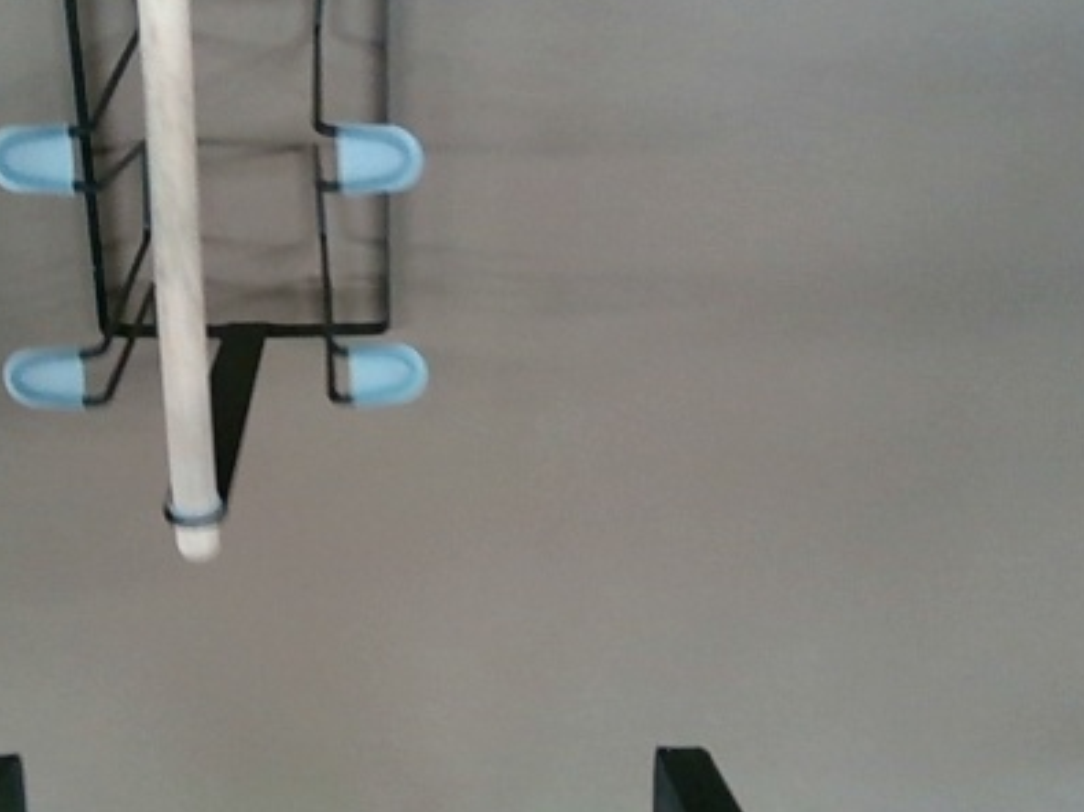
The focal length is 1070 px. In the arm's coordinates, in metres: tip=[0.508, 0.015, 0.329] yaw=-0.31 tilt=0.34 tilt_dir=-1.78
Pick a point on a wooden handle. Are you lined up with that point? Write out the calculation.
Wooden handle: pixel (157, 15)
Spot straight below the gripper: (358, 194)
Gap right in the picture ~ -0.045 m
Gap up in the picture ~ 0.097 m
Picture right, in the arm's axes = (cos(yaw), sin(yaw)) = (cos(-0.31), sin(-0.31)) = (0.952, -0.305)
Picture up, in the arm's axes = (-sin(yaw), cos(yaw)) = (0.305, 0.952)
Move = gap right * picture right + gap up * picture up = -0.045 * (0.952, -0.305) + 0.097 * (0.305, 0.952) = (-0.013, 0.106) m
Target = tip + move = (0.508, 0.015) + (-0.013, 0.106) = (0.495, 0.121) m
Length of the move = sqrt((-0.013)**2 + 0.106**2) = 0.107 m
Lined up (within 0.02 m)? 0.107 >= 0.02, so no
